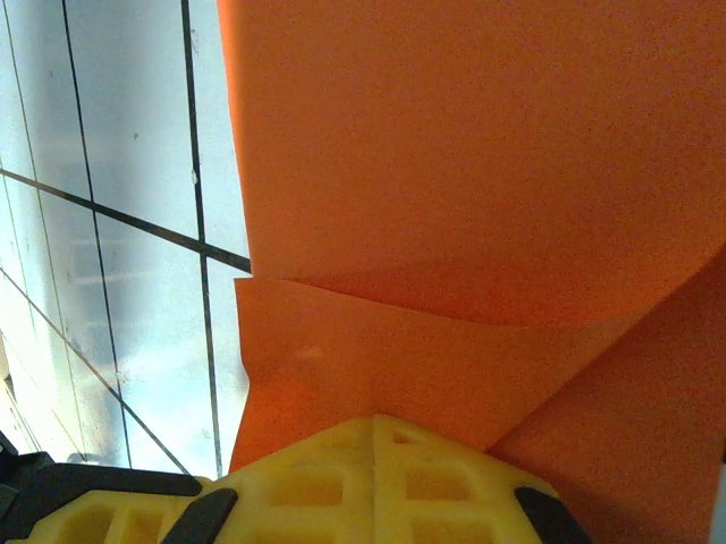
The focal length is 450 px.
front-most of the point at (318,30), the point at (251,309):
The point at (318,30).
front-most of the point at (539,438), the point at (278,221):
The point at (539,438).
front-most of the point at (682,57), the point at (458,246):
The point at (682,57).
d(the paper at (477,170), the point at (318,30)):
4.3 cm.
the paper at (477,170) distance from lens:
6.7 cm.
sensor-to-point at (471,218) distance:
7.0 cm.
